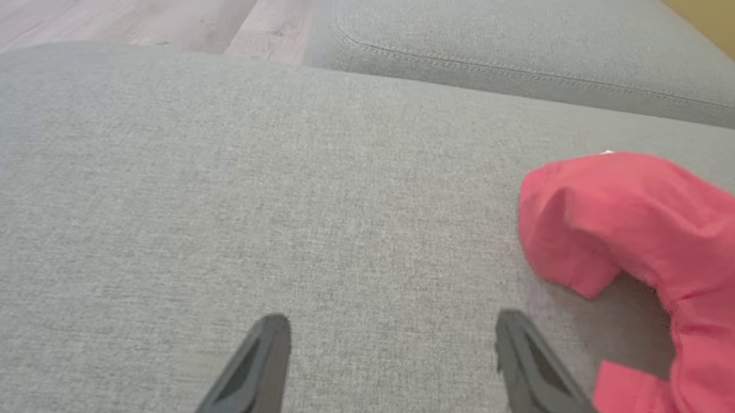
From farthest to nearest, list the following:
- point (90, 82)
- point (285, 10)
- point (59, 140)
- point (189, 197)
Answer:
point (285, 10)
point (90, 82)
point (59, 140)
point (189, 197)

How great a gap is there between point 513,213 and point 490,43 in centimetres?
37.8

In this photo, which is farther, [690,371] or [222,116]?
[222,116]

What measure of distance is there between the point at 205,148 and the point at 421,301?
5.65 inches

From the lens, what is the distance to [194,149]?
27.4cm

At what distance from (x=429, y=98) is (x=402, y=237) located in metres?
0.168

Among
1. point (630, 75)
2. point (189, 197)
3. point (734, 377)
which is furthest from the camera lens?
point (630, 75)

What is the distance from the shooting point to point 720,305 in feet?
0.545

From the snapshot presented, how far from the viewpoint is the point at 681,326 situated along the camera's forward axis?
168 mm

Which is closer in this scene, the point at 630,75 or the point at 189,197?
the point at 189,197

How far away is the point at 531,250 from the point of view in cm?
21.8

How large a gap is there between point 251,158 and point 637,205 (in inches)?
7.05

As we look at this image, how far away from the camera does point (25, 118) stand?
0.292 meters

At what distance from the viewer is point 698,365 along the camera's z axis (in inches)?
6.08

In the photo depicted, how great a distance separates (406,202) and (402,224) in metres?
0.018

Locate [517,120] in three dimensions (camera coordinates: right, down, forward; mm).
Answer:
(99, -57, 352)

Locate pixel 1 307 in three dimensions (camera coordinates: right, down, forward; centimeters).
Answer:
(-12.8, 3.5, 18.2)

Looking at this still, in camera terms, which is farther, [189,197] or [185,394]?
[189,197]

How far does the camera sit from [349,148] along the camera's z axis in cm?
28.9

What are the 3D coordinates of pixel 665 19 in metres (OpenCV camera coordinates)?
(0.416, -0.261, 0.746)

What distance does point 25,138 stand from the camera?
0.900ft

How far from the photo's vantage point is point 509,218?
0.816 ft

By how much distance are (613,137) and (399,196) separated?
0.181m
